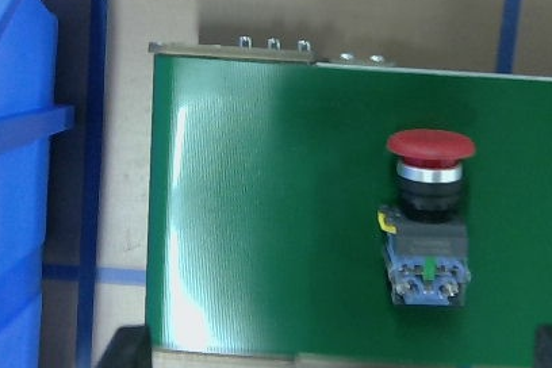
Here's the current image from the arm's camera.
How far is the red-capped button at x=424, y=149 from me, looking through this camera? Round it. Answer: 29 centimeters
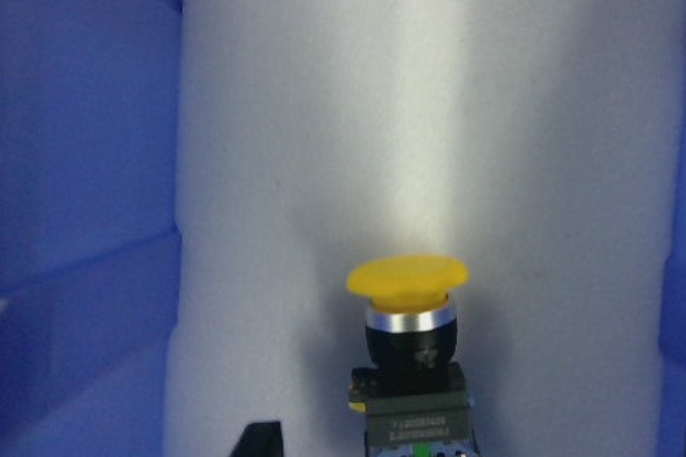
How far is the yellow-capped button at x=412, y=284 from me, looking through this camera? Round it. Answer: 21 centimeters
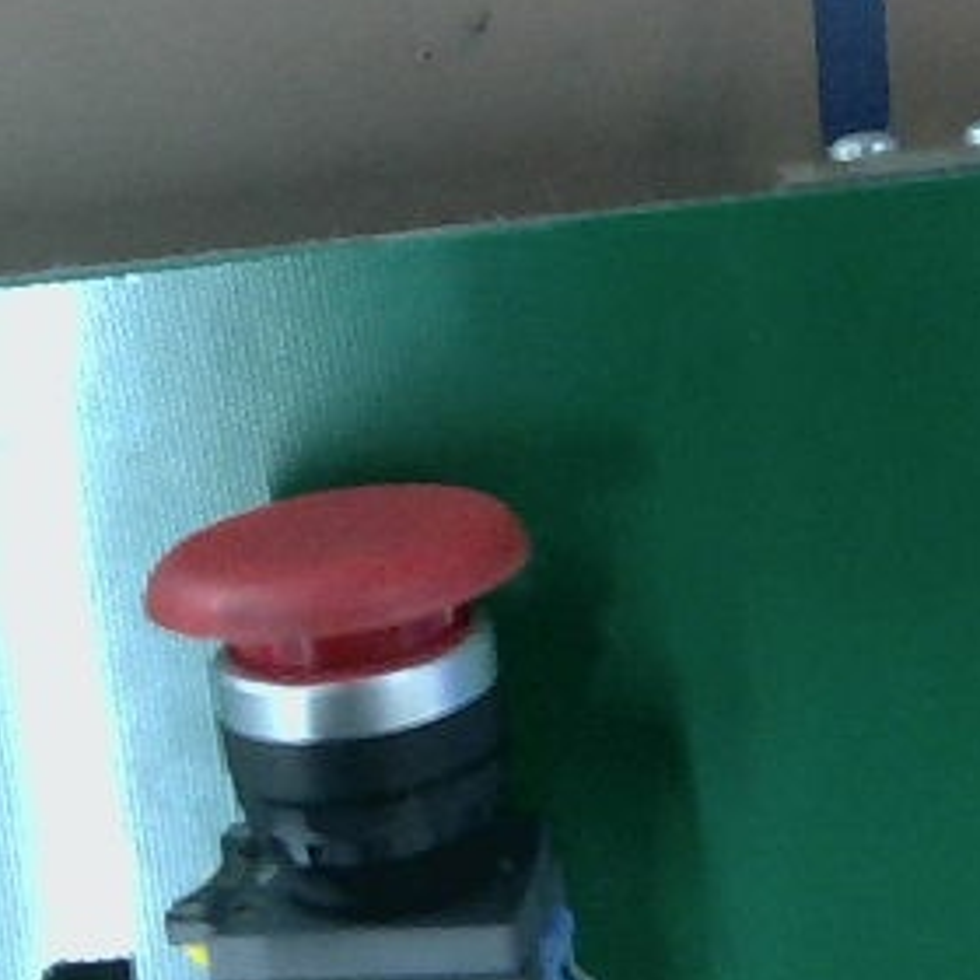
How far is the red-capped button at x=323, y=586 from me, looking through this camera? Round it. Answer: 16 centimeters
